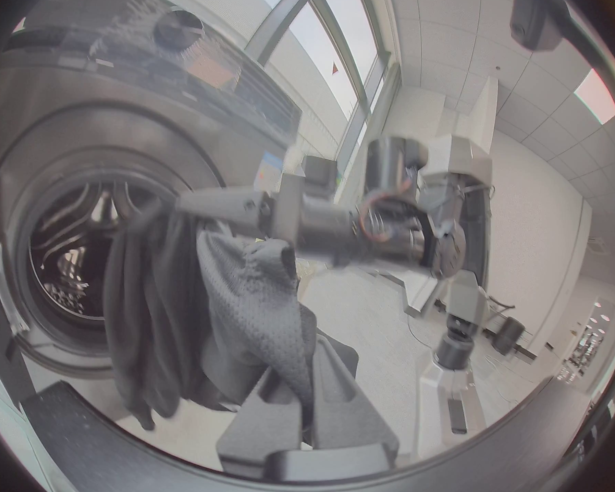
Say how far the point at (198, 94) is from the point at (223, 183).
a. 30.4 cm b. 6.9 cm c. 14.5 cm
c.
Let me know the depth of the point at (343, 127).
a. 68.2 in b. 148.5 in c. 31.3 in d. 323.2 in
a.
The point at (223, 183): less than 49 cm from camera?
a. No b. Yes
b.
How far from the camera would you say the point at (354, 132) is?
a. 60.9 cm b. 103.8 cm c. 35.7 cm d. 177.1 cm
d.
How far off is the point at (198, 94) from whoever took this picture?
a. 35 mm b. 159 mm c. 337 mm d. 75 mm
b.
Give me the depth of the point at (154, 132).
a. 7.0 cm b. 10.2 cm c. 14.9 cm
c.
